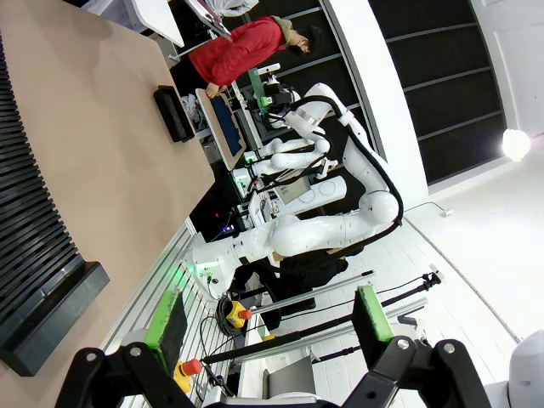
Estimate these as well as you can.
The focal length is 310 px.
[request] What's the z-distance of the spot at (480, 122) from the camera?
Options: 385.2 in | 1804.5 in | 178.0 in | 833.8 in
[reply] 178.0 in
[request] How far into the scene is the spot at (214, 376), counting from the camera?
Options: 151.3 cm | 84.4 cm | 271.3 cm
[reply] 84.4 cm
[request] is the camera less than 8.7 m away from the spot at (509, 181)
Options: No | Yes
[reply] Yes
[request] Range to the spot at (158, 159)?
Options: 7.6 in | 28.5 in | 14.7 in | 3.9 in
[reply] 28.5 in
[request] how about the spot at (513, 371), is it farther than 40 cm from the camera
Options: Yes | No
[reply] Yes
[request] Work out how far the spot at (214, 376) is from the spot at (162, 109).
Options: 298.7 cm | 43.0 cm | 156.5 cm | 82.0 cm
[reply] 82.0 cm
